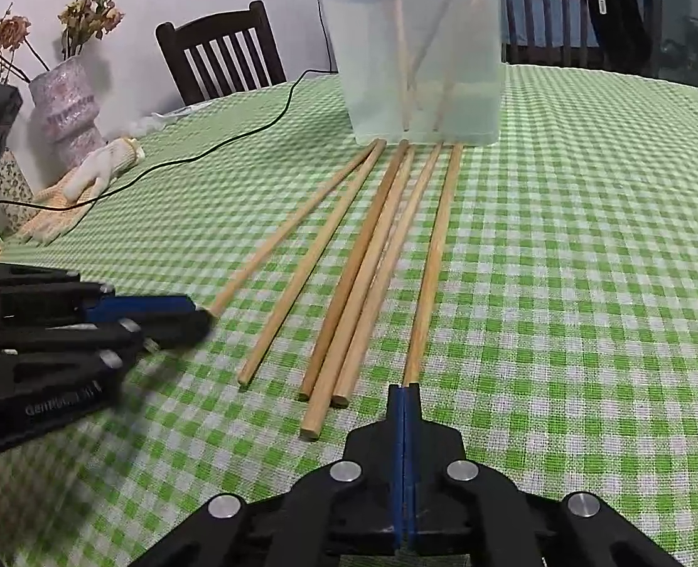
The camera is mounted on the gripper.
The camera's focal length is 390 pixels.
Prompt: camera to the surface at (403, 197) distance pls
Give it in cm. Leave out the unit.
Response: 24.0

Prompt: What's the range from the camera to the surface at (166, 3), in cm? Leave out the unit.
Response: 82.2

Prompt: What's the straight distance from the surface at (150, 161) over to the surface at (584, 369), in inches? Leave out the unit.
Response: 22.4

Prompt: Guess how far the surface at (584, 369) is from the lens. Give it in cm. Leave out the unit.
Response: 12.2

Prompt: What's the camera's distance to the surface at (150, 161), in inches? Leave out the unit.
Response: 19.3

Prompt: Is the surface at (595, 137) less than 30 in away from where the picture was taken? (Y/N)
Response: Y.

